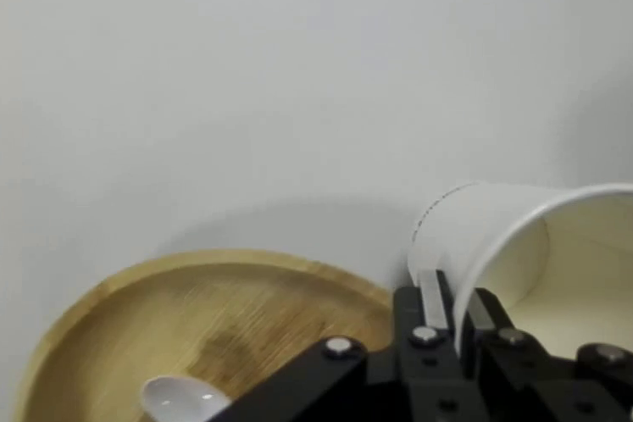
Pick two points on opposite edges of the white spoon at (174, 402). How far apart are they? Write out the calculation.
Physical size ≈ 3.3 cm
Edges: (153, 418), (204, 381)
Size in pixels = √((204 - 153)² + (418 - 381)²) = 63 px
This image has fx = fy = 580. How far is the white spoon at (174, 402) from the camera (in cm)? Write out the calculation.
Depth = focal length × physical size / size in pixels = 580 × 3.3 / 63 = 30.4 cm
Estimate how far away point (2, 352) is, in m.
0.305
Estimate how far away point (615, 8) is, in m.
0.248
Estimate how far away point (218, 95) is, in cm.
26.2
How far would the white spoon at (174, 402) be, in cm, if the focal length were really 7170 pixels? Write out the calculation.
Depth = focal length × physical size / size in pixels = 7170 × 3.3 / 63 = 375.6 cm
